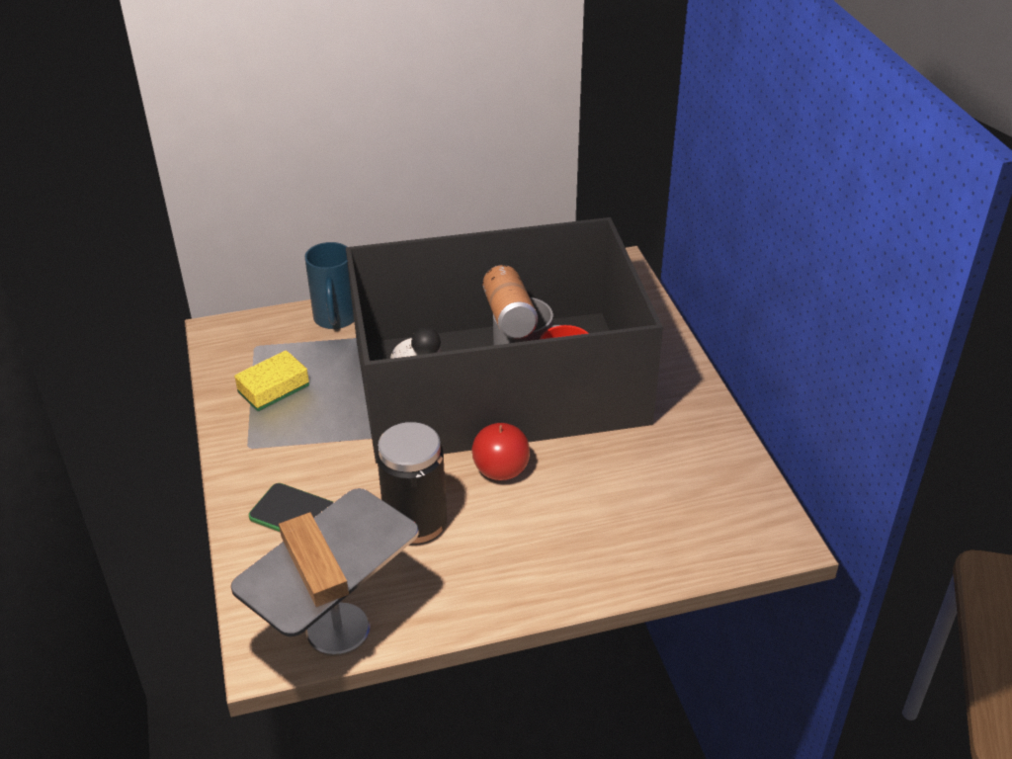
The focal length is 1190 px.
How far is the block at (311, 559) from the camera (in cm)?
125.3
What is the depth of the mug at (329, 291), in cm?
185.4
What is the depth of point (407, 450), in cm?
138.3
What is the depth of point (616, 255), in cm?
167.3
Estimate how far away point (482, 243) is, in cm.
168.1
